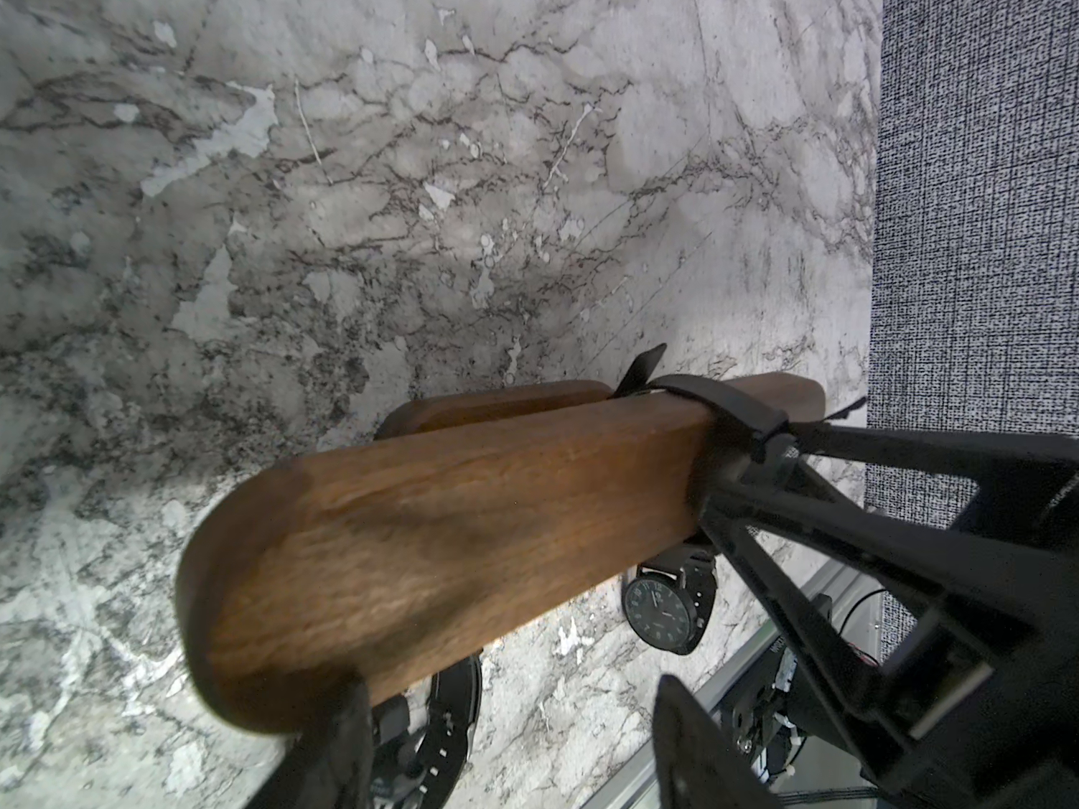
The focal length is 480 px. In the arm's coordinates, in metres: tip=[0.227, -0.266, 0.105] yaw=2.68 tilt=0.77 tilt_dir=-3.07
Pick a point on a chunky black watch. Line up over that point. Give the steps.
Chunky black watch: pixel (671, 591)
Spot straight below the gripper: (459, 664)
Gap right in the picture ≈ 0.167 m
Gap up in the picture ≈ -0.049 m (measured parallel to the ground, though from here the point appears above the landing spot)
Picture right, in the arm's axes = (cos(yaw), sin(yaw)) = (cos(2.68), sin(2.68)) = (-0.895, 0.445)
Picture up, in the arm's axes = (-sin(yaw), cos(yaw)) = (-0.445, -0.895)
Move = gap right × picture right + gap up × picture up = 0.167 × (-0.895, 0.445) + (-0.049) × (-0.445, -0.895) = (-0.128, 0.118) m
New position = tip + move = (0.227, -0.266) + (-0.128, 0.118) = (0.099, -0.148) m
Distance to move = √((-0.128)² + 0.118²) = 0.174 m
Lined up to begin with (within 0.02 m)? 0.174 ≥ 0.02, so no
